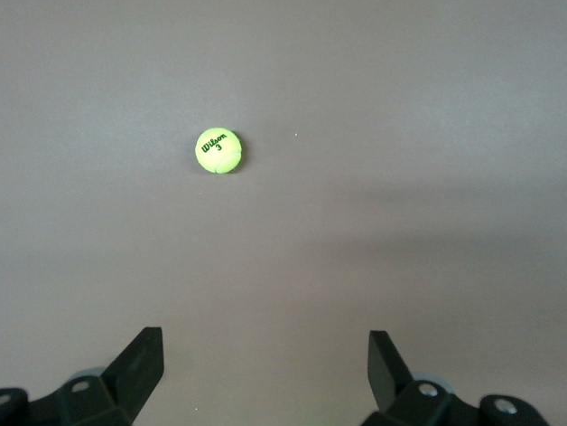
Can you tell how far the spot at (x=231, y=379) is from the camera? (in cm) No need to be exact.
63 cm
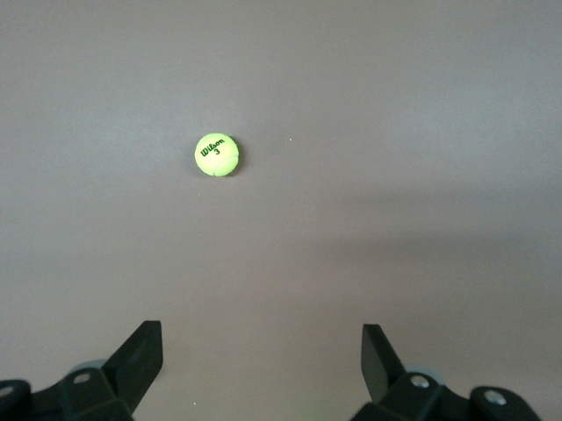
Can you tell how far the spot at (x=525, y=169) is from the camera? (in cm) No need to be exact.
59 cm
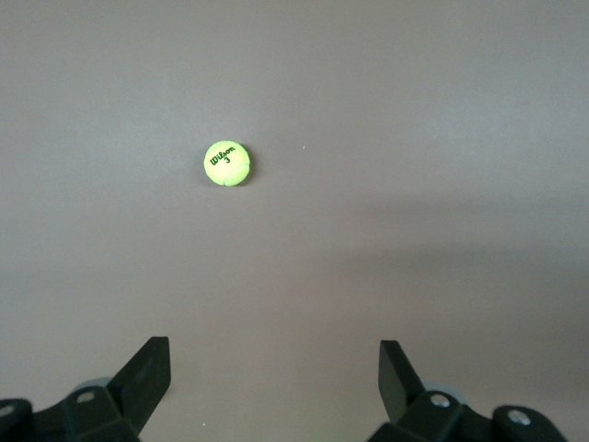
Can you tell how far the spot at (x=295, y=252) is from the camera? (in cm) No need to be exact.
60 cm
